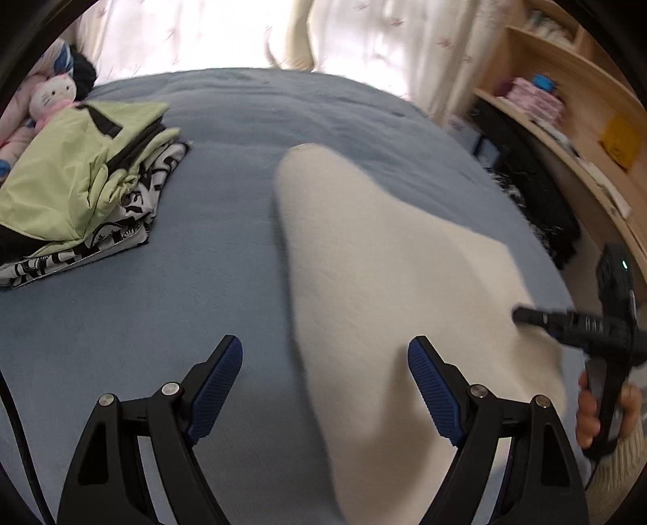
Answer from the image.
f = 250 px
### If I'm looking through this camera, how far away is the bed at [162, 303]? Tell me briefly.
Somewhere near 18.8 cm.

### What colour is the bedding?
The bedding is greyish blue.

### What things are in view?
Bed, folded clothes, white cloth, plush toys, shelves, curtains, grippers, a hand

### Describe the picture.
A black gripper is held over a bed with a white cloth spread on it and a stack of folded clothes to the left, while a hand holds another black device at the right.

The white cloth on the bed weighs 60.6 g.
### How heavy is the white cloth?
The white cloth weighs 60.6 g.

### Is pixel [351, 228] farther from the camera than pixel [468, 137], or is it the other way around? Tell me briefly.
That's pixel [468, 137].

